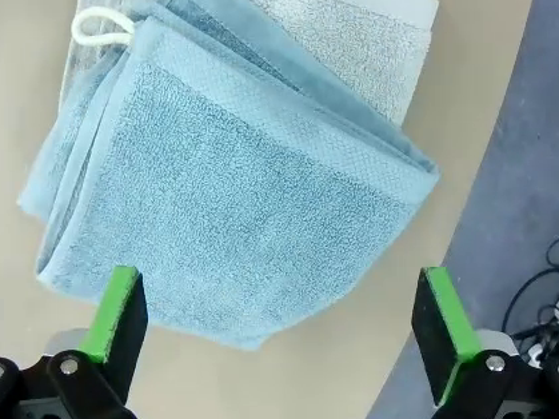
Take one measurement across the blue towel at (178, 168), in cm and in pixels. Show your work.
Real size: about 19.0 cm
Edges: (75, 81), (333, 299)
Size in the image = sqrt((333 - 75)^2 + (299 - 81)^2) = 338 px
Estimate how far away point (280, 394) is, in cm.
33.2
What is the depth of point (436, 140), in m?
0.279
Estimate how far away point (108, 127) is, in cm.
22.4
